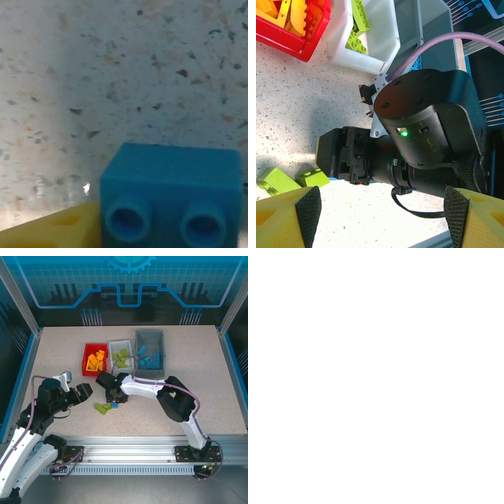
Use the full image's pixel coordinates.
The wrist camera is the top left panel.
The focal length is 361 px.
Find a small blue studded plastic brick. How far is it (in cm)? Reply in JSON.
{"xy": [169, 231], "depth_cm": 7.9}
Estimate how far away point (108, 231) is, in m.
0.080
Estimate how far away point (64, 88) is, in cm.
9.6
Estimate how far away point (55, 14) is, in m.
0.091
